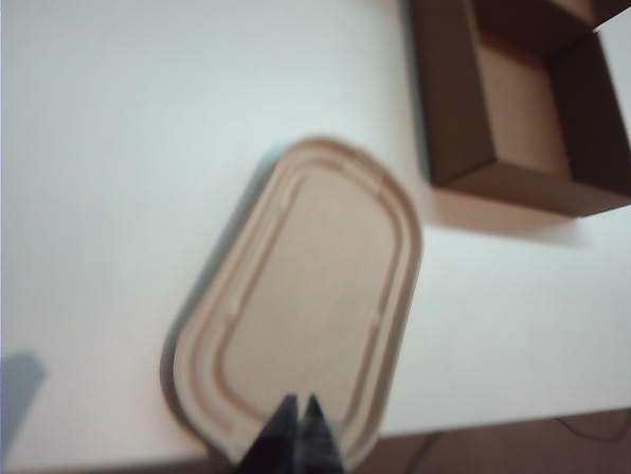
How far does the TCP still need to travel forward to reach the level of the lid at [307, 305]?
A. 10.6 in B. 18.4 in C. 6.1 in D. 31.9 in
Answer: C
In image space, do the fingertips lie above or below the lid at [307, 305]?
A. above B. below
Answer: B
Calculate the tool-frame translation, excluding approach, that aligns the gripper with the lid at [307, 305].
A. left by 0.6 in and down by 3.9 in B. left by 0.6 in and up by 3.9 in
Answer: A
